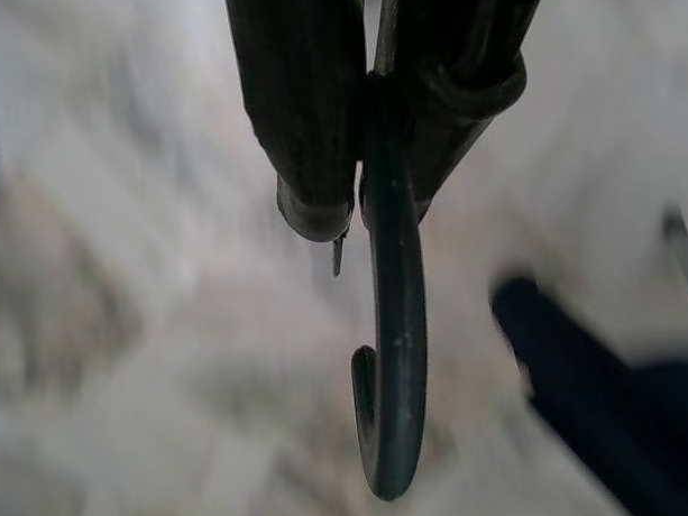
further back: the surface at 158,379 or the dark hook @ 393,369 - the surface at 158,379
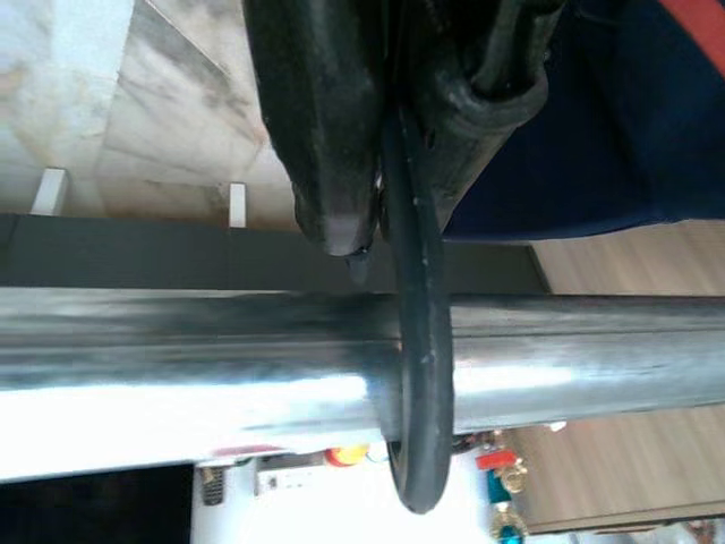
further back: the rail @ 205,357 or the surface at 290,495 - the surface at 290,495
